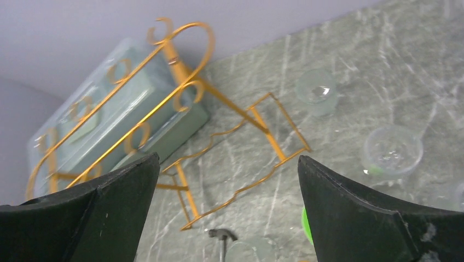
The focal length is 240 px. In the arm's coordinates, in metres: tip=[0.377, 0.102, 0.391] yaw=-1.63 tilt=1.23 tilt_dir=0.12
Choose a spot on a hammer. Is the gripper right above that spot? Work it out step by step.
Hammer: at (221, 233)
Spot straight below the gripper: (323, 192)
Error right in the picture ~ -0.222 m
Error up in the picture ~ -0.082 m
Picture right, in the arm's axes = (cos(yaw), sin(yaw)) = (cos(-1.63), sin(-1.63)) = (-0.059, -0.998)
Picture up, in the arm's axes = (-sin(yaw), cos(yaw)) = (0.998, -0.059)
Move = error right * picture right + error up * picture up = -0.222 * (-0.059, -0.998) + (-0.082) * (0.998, -0.059) = (-0.069, 0.226) m
New position = tip + move = (0.377, 0.102) + (-0.069, 0.226) = (0.308, 0.328) m
Distance to move = sqrt((-0.069)**2 + 0.226**2) = 0.236 m
Lined up (within 0.02 m)? 0.236 >= 0.02, so no
